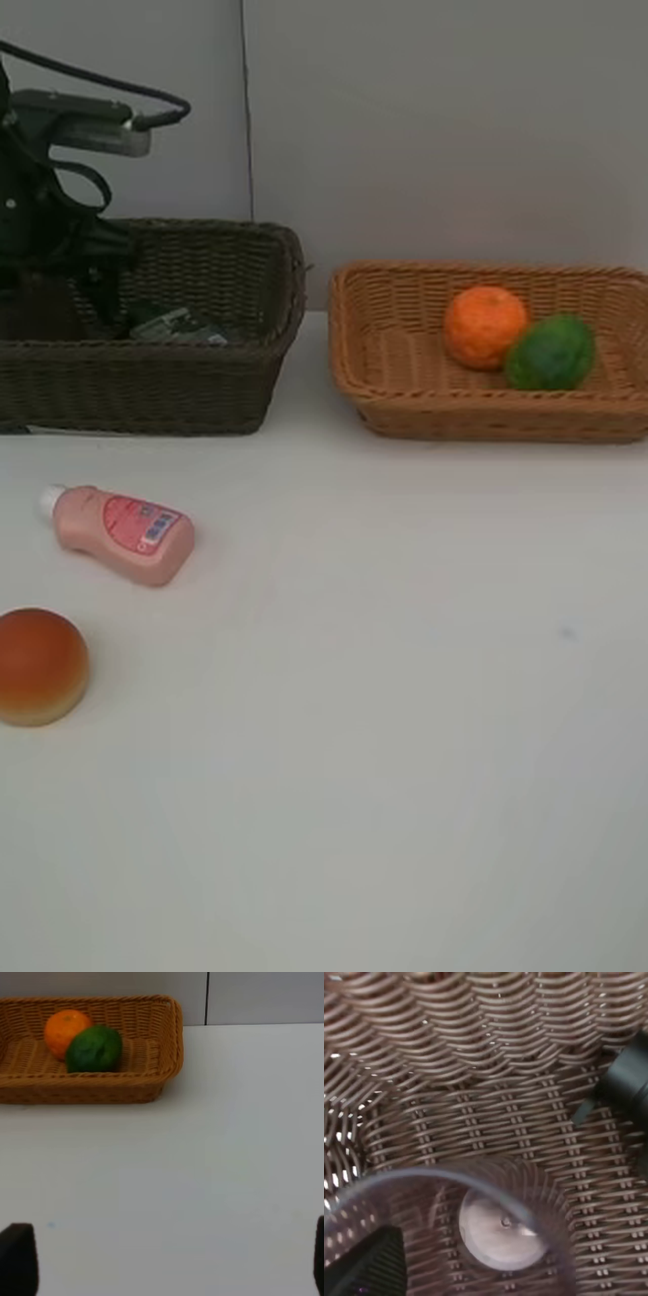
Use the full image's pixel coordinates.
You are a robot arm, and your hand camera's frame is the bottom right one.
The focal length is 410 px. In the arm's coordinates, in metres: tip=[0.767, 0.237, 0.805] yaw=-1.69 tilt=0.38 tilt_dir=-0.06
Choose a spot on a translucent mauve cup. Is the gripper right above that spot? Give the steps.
Translucent mauve cup: at (502, 1227)
Going straight down, the gripper lands at: (535, 1195)
Offset right in the image ~ -0.016 m
Offset up in the image ~ -0.016 m
Image right, in the arm's axes = (cos(yaw), sin(yaw)) = (cos(-1.69), sin(-1.69)) = (-0.119, -0.993)
Image up, in the arm's axes = (-sin(yaw), cos(yaw)) = (0.993, -0.119)
Move = offset right * image right + offset up * image up = -0.016 * (-0.119, -0.993) + (-0.016) * (0.993, -0.119) = (-0.014, 0.018) m
Goal = tip + move = (0.767, 0.237) + (-0.014, 0.018) = (0.753, 0.255) m
Length of the move = sqrt((-0.014)**2 + 0.018**2) = 0.023 m
Lined up (within 0.02 m)? 0.023 >= 0.02, so no
